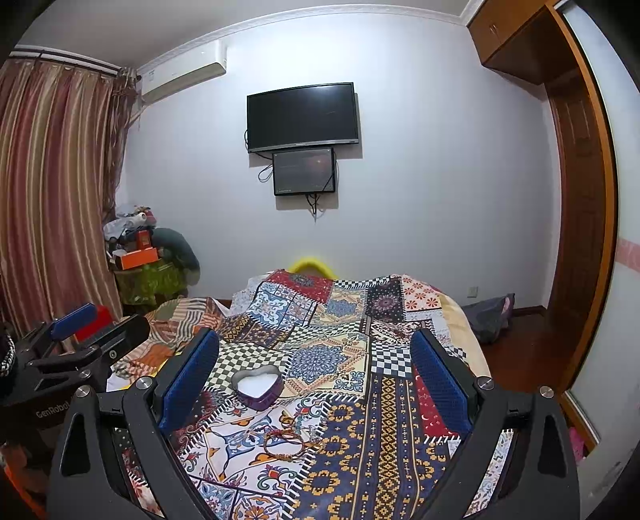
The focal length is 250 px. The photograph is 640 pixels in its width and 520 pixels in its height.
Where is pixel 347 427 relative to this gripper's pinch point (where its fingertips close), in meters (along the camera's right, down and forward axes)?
(0.049, 0.195, 0.164)

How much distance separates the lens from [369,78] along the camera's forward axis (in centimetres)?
128.4

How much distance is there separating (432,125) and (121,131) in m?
2.55

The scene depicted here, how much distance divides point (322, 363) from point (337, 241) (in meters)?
1.20

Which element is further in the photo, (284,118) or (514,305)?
(514,305)

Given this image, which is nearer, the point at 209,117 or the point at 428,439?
the point at 428,439

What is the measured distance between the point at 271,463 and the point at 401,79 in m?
1.93

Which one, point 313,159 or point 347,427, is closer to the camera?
point 347,427

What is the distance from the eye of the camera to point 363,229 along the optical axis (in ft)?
5.15

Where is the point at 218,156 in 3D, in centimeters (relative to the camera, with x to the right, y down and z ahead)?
(-67.5, -78.5, 158.3)

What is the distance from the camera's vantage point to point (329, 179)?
1454 millimetres

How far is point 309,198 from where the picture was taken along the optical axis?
1573mm

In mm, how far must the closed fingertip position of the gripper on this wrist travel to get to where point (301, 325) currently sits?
638

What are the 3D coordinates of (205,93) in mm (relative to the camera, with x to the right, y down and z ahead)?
(-836, -1338, 1464)

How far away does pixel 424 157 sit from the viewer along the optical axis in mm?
1378

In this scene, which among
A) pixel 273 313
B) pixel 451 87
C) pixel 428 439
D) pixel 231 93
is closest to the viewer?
pixel 428 439

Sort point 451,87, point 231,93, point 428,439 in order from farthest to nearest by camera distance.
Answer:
point 231,93
point 451,87
point 428,439

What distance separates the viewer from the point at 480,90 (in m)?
1.14

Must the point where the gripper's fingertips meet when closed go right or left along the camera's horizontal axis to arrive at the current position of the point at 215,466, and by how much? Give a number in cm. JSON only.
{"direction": "left", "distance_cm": 12.7}

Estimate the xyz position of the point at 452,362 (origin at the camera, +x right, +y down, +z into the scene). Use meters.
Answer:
(0.056, 0.039, 0.081)

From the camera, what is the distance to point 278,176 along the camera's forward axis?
149.5 cm

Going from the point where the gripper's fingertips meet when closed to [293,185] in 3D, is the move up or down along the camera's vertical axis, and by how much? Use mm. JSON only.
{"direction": "up", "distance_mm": 535}

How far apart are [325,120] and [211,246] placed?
120.6cm

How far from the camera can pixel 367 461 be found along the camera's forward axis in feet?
0.73

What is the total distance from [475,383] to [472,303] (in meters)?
1.92

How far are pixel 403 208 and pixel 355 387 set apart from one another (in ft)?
4.43

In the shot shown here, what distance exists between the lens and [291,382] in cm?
45.2
